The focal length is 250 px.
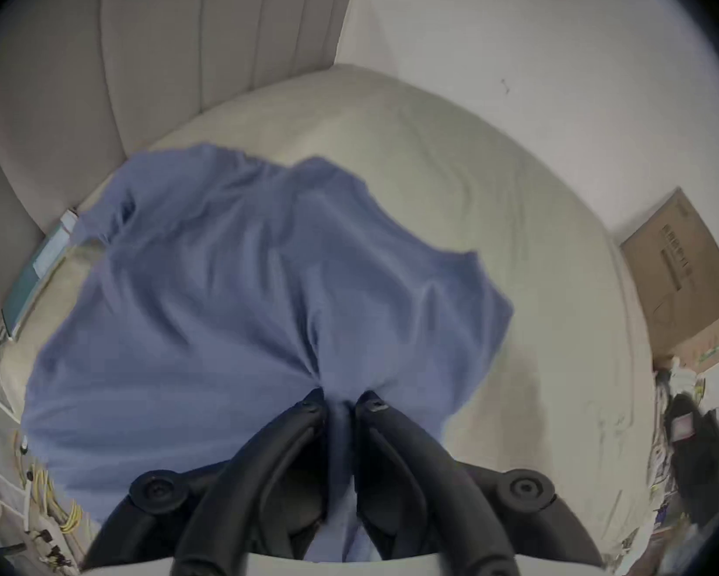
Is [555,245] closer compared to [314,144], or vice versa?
[314,144]

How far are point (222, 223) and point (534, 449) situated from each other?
38.7 cm

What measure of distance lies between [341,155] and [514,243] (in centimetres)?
28.4

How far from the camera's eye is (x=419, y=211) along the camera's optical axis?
29.0 centimetres

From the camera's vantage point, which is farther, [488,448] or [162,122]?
[162,122]

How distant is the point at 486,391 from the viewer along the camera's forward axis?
0.205 metres

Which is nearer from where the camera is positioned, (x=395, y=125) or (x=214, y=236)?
(x=214, y=236)

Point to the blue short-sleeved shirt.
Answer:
(240, 280)

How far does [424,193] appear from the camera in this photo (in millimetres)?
313

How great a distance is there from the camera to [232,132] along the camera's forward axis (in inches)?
11.26

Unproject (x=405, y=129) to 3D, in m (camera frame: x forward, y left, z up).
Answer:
(0.413, -0.093, 0.305)

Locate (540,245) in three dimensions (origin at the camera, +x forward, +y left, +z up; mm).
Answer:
(361, -319, 74)

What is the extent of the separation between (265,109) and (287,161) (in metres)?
0.185

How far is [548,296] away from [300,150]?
0.408 m

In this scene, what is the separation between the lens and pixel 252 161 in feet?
0.765

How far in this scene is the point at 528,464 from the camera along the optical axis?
180 millimetres

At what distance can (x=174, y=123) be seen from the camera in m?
0.269

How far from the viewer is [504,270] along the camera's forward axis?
0.290 meters
